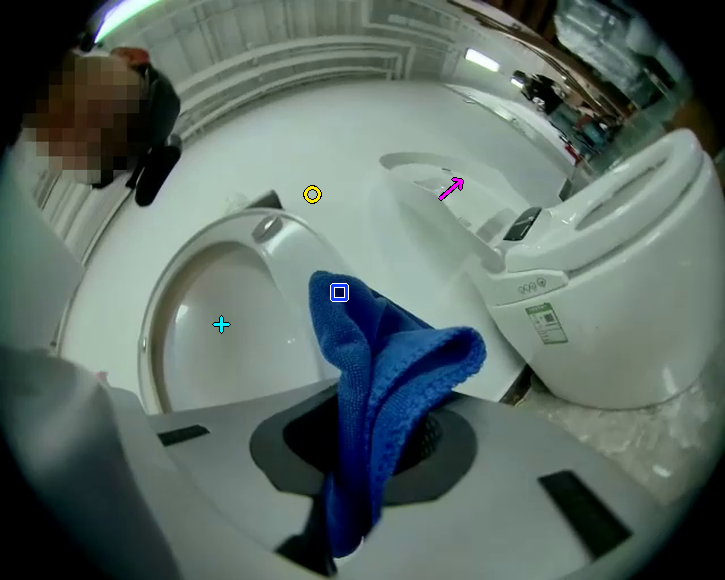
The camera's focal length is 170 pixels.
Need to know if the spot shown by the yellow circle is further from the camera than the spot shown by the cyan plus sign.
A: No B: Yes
B
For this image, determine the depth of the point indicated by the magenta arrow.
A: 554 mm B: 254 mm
A
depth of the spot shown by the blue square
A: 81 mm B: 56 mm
A
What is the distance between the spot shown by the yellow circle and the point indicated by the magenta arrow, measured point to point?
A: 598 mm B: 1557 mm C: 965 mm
A
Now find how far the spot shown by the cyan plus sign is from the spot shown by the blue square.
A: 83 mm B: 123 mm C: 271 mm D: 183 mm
D
